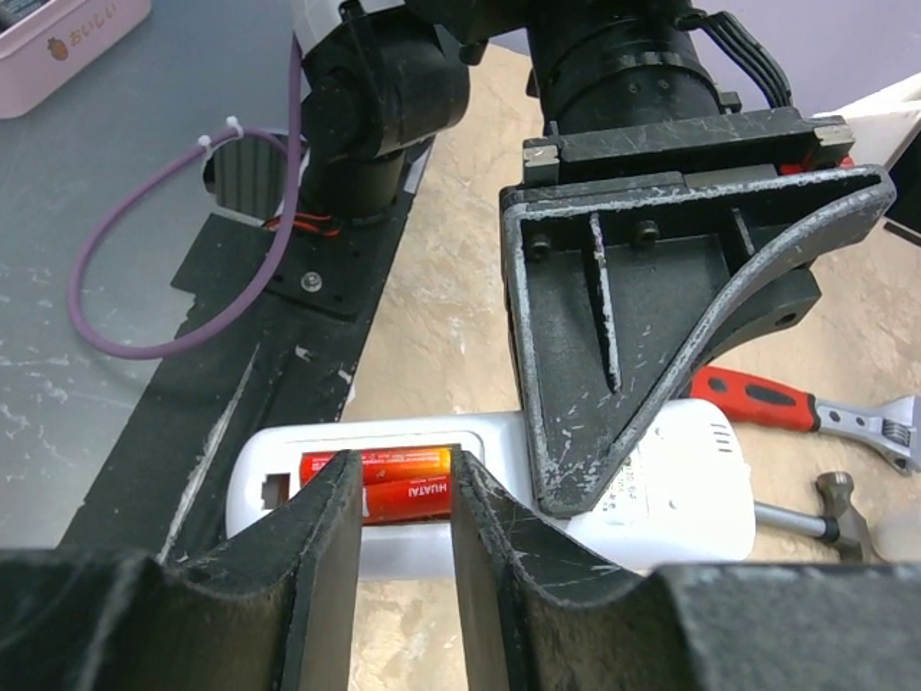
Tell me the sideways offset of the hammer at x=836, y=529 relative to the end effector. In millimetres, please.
right 265 millimetres
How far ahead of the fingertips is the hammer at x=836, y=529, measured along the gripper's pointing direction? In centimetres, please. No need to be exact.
10 centimetres
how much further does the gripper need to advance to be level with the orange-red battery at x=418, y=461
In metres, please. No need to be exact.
0.01 metres
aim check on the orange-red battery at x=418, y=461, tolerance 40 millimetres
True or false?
true
